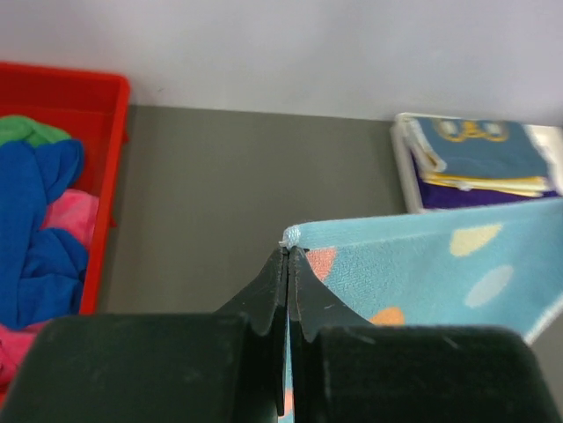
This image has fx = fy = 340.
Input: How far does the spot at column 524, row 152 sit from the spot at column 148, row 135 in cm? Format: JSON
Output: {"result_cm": 66.6}
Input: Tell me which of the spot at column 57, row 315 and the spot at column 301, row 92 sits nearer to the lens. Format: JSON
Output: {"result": "spot at column 57, row 315"}
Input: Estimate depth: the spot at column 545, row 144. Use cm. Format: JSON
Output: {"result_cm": 70.4}
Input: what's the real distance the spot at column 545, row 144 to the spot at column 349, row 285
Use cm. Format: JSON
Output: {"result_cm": 75.6}
